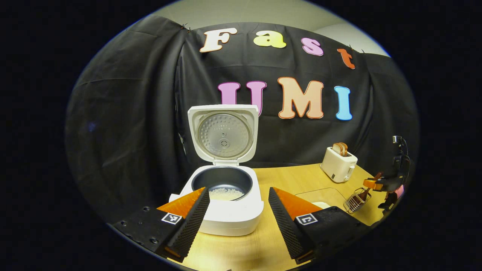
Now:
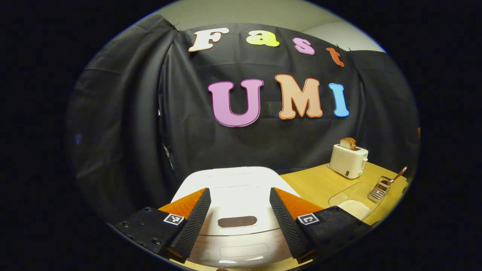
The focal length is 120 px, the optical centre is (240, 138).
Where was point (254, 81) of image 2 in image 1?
[258, 83]
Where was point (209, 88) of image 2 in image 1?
[219, 87]
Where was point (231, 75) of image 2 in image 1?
[238, 76]
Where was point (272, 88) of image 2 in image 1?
[275, 89]
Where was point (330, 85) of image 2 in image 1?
[336, 88]
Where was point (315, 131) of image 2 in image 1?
[314, 131]
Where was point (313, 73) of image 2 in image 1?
[318, 75]
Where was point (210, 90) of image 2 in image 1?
[219, 89]
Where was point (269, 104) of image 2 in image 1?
[272, 104]
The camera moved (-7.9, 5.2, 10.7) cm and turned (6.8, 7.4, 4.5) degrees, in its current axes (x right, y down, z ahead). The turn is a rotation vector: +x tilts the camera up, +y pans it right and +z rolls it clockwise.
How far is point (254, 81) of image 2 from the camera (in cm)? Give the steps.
In image 1: (258, 83)
Lens distortion: too large to triangulate
Depth ≈ 58.4 cm
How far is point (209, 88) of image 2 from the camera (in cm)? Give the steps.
In image 1: (219, 87)
Lens distortion: too large to triangulate
Depth ≈ 60.6 cm
